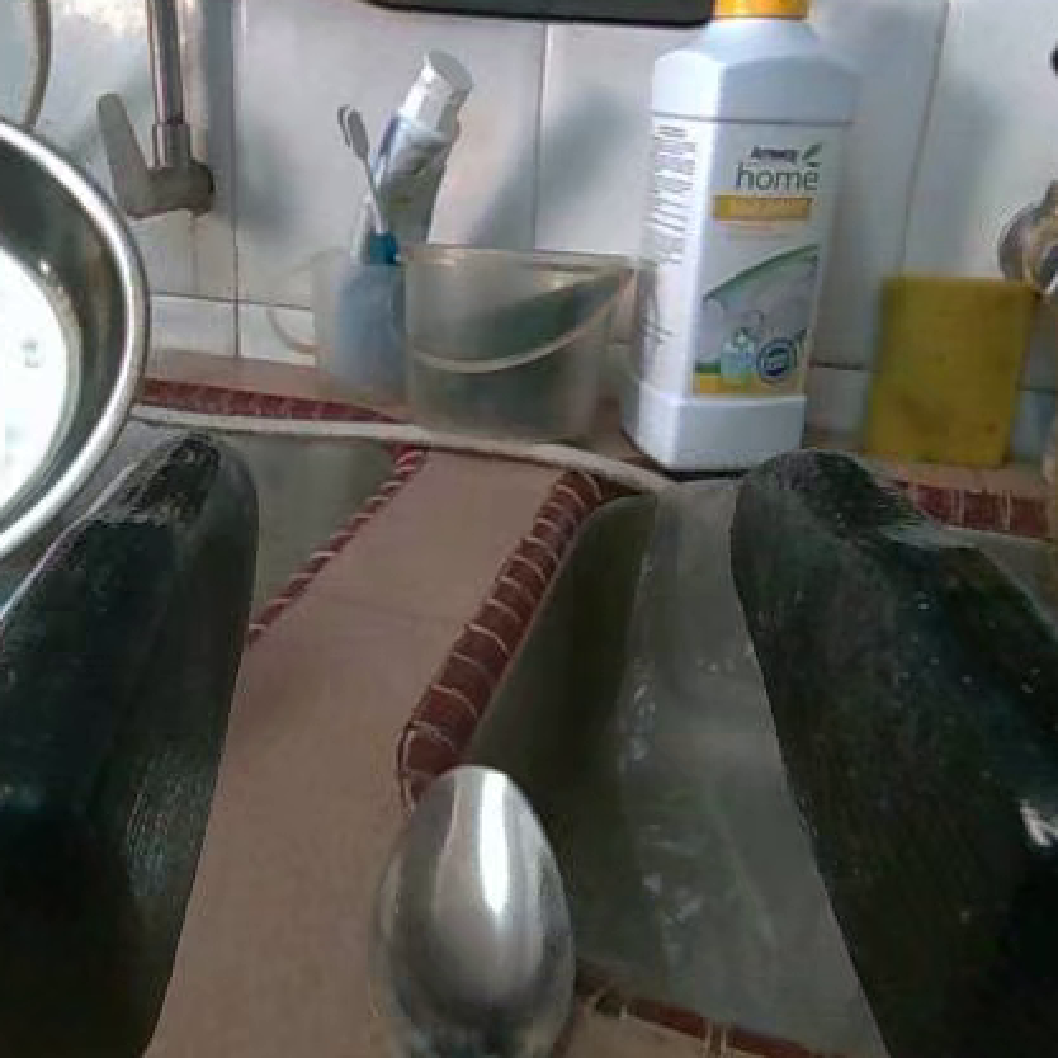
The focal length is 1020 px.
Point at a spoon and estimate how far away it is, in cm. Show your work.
Location: (473, 937)
Opposite edges: (376, 912), (569, 912)
Apparent size = 569 - 376 = 193 px
True size ~ 4.1 cm
Distance from the camera = focal length * true size / apparent size = 1020 * 4.1 / 193 = 21.7 cm
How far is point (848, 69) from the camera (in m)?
0.435
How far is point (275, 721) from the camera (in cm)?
29.4
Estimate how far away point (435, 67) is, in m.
0.487
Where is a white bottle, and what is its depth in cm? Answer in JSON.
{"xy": [747, 219], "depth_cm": 44.7}
